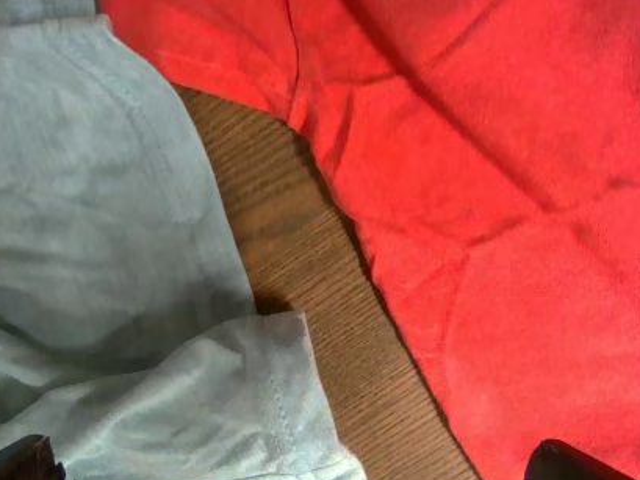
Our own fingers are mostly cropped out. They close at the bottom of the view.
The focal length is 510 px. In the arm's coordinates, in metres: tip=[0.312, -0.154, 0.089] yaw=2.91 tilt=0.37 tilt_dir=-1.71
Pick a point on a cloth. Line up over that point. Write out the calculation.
Cloth: at (551, 136)
Going straight down, the gripper lands at: (301, 359)
Offset right in the picture ≈ 0.085 m
Offset up in the picture ≈ 0.080 m
Picture right, in the arm's axes = (cos(yaw), sin(yaw)) = (cos(2.91), sin(2.91)) = (-0.973, 0.230)
Picture up, in the arm's axes = (-sin(yaw), cos(yaw)) = (-0.230, -0.973)
Move = offset right × picture right + offset up × picture up = 0.085 × (-0.973, 0.230) + 0.080 × (-0.230, -0.973) = (-0.101, -0.058) m
New position = tip + move = (0.312, -0.154) + (-0.101, -0.058) = (0.211, -0.212) m
Length of the move = √((-0.101)² + (-0.058)²) = 0.116 m
Lined up before moving (within 0.02 m)? 0.116 ≥ 0.02, so no
